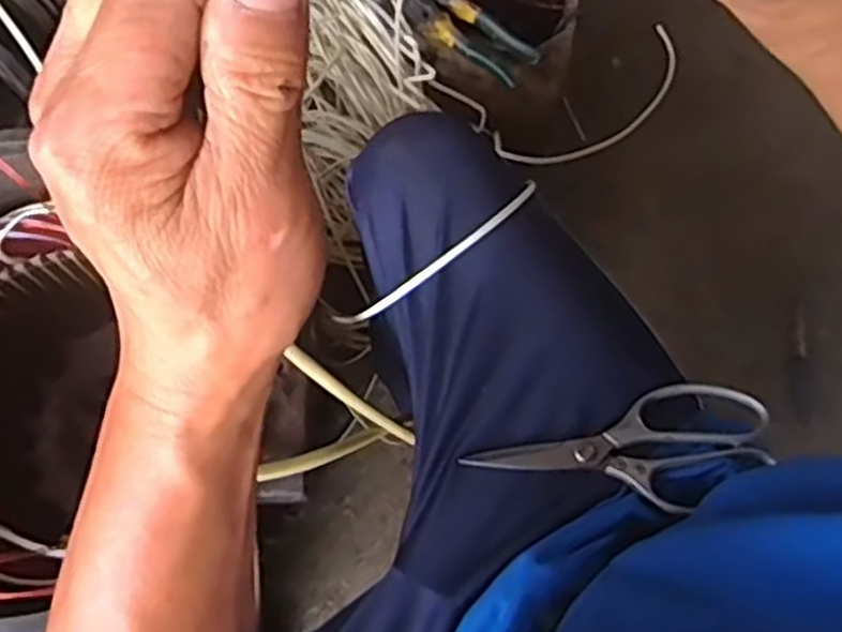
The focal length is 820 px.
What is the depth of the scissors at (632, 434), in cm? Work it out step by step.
Opposite edges: (460, 459), (773, 463)
True size across the view ≈ 21.4 cm
Apparent size = √((773 − 460)² + (463 − 459)²) = 313 px
Depth = focal length × true size / apparent size = 820 × 21.4 / 313 = 56.1 cm
